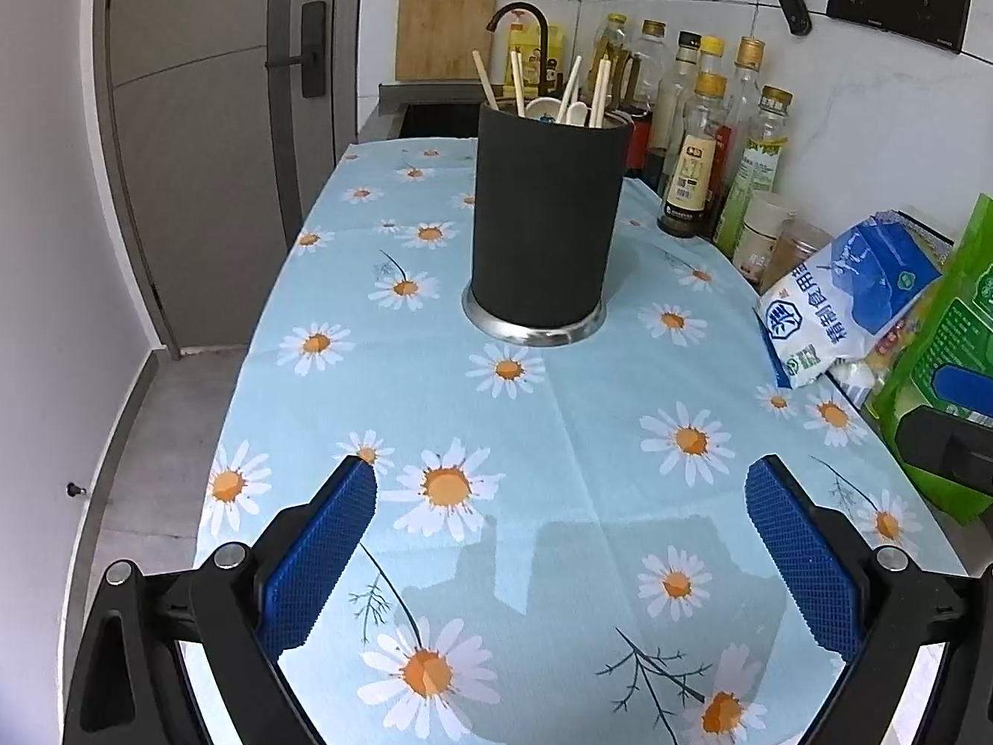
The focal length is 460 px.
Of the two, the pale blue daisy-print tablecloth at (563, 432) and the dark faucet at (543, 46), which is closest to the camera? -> The pale blue daisy-print tablecloth
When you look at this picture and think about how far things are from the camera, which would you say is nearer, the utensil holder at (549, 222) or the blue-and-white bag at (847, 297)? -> The utensil holder
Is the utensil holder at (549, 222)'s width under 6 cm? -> No
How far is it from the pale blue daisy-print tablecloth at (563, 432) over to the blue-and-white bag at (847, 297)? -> 26.5 cm
